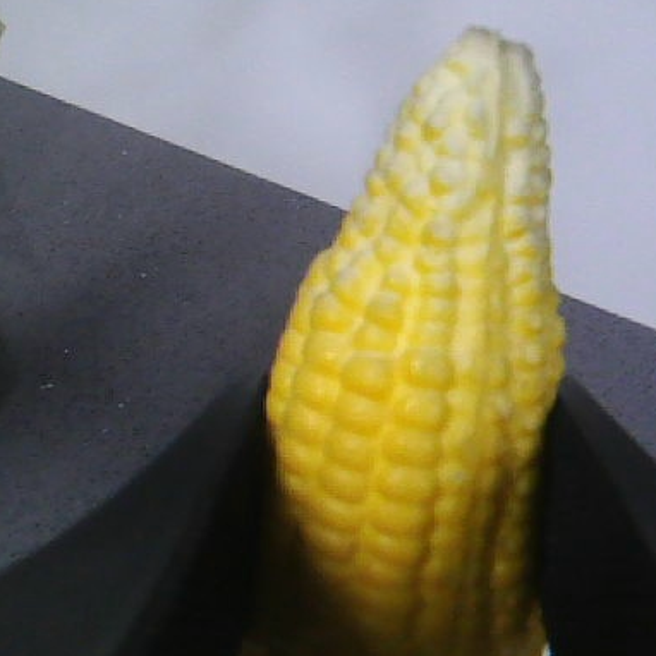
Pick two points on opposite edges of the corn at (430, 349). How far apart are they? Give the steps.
Physical size: about 3.4 cm
Edges: (282, 339), (563, 358)
Apparent size = sqrt((563 - 282)^2 + (358 - 339)^2) = 282 px
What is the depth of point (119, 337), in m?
0.63
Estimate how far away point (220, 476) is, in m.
0.09
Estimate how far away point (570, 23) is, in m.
0.56
